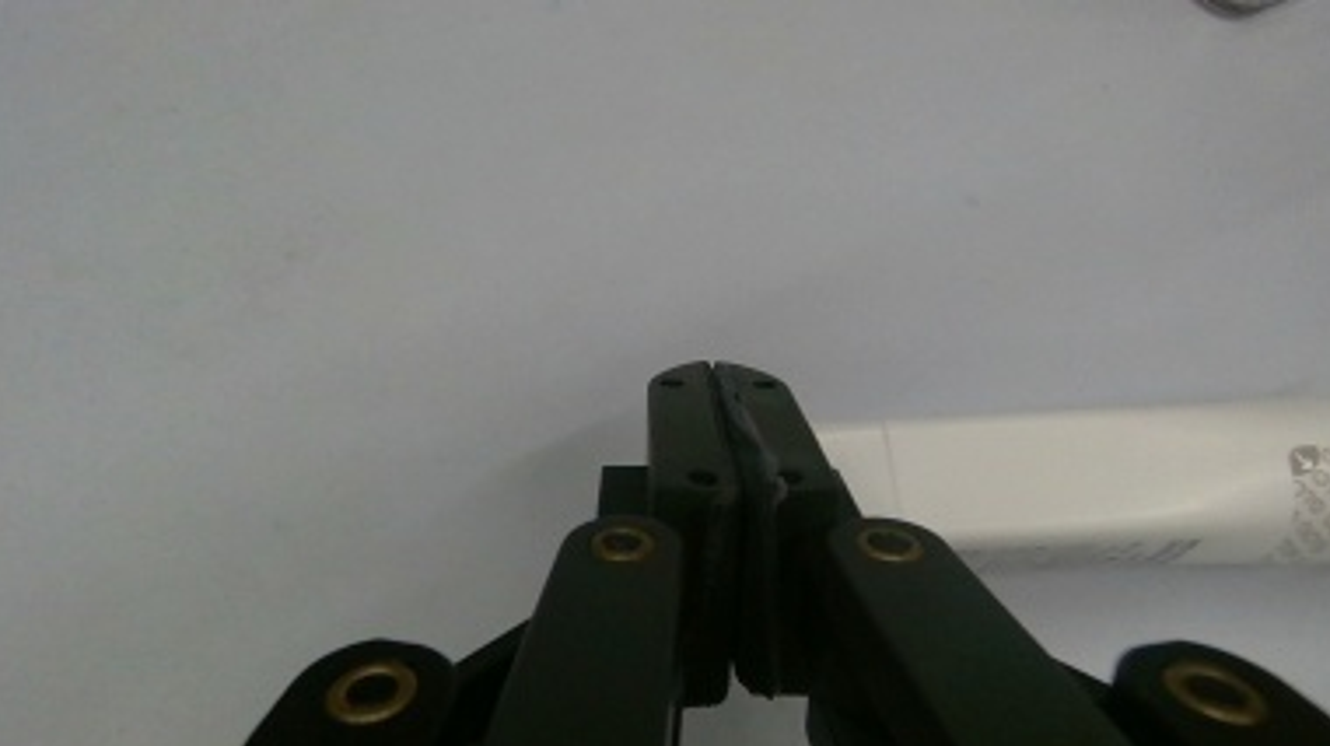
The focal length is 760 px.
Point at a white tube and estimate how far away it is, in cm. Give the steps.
Position in the image: (1125, 481)
Edges: (1109, 410), (1119, 560)
Size in the image = sqrt((1119 - 1109)^2 + (560 - 410)^2) = 150 px
Physical size: about 2.1 cm
Distance from the camera = focal length * physical size / size in the image = 760 * 2.1 / 150 = 10.6 cm
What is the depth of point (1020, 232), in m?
0.150
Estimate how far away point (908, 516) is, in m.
0.104
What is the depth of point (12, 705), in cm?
11.7
